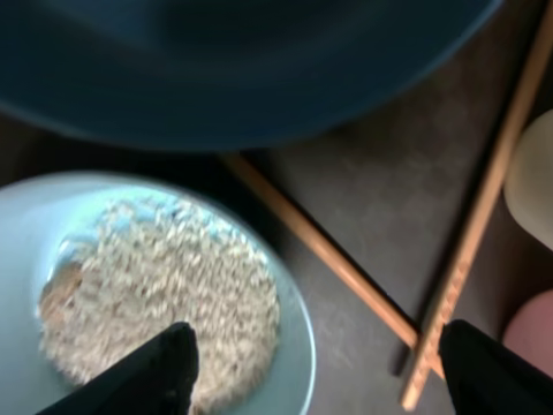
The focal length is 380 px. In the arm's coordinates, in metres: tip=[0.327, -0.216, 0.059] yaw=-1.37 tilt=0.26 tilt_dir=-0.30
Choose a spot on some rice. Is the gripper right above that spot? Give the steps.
Rice: pixel (171, 269)
Going straight down, the gripper lands at: (295, 254)
Error right in the picture ≈ -0.048 m
Error up in the picture ≈ 0.000 m
Picture right, in the arm's axes = (cos(yaw), sin(yaw)) = (cos(-1.37), sin(-1.37)) = (0.199, -0.980)
Picture up, in the arm's axes = (-sin(yaw), cos(yaw)) = (0.980, 0.199)
Move = error right * picture right + error up * picture up = -0.048 * (0.199, -0.980) + 0.000 * (0.980, 0.199) = (-0.010, 0.047) m
Target = tip + move = (0.327, -0.216) + (-0.010, 0.047) = (0.317, -0.169) m
Length of the move = sqrt((-0.010)^2 + 0.047^2) = 0.048 m
Lined up (within 0.02 m)? 0.048 >= 0.02, so no
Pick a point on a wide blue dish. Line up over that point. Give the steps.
Wide blue dish: pixel (194, 75)
Going straight down, the gripper lands at: (295, 254)
Error right in the picture ≈ -0.034 m
Error up in the picture ≈ 0.069 m
Picture right, in the arm's axes = (cos(yaw), sin(yaw)) = (cos(-1.37), sin(-1.37)) = (0.199, -0.980)
Picture up, in the arm's axes = (-sin(yaw), cos(yaw)) = (0.980, 0.199)
Move = error right * picture right + error up * picture up = -0.034 * (0.199, -0.980) + 0.069 * (0.980, 0.199) = (0.061, 0.047) m
Target = tip + move = (0.327, -0.216) + (0.061, 0.047) = (0.388, -0.169) m
Length of the move = sqrt(0.061^2 + 0.047^2) = 0.077 m
Lined up to begin with (within 0.02 m)? 0.077 >= 0.02, so no
